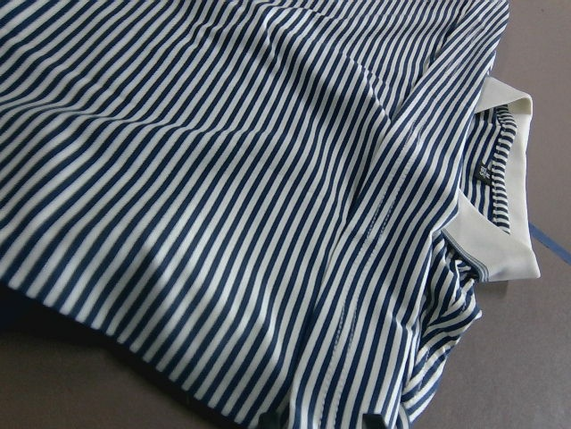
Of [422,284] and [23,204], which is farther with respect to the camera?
[422,284]

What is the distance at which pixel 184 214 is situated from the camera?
193mm

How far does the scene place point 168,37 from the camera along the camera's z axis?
0.793 feet

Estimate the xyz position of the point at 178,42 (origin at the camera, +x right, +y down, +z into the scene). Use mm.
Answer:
(-63, -100, 243)

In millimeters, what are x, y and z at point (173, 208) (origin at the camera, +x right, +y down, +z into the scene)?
(-52, -2, 191)

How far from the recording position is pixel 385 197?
9.49 inches

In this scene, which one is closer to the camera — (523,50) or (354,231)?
(354,231)

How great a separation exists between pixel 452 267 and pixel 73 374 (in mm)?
192

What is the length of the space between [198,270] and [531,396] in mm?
202

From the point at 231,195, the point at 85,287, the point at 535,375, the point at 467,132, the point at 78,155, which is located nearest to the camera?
the point at 85,287

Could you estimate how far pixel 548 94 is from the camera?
0.395m

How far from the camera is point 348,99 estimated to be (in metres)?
0.263

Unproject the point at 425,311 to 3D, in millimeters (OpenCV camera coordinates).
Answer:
(77, 55, 230)

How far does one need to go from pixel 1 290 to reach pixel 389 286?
175mm

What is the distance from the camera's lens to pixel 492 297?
257 mm

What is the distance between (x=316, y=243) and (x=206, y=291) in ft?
0.216

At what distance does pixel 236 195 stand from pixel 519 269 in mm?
173

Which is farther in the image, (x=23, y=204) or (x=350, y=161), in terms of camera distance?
(x=350, y=161)

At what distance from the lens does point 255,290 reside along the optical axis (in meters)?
0.192

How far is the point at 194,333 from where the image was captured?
174 mm

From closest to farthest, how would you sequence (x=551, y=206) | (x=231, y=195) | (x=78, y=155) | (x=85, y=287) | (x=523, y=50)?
(x=85, y=287) → (x=78, y=155) → (x=231, y=195) → (x=551, y=206) → (x=523, y=50)

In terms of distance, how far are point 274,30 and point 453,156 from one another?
142 millimetres

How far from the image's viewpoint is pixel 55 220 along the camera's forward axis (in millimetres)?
167
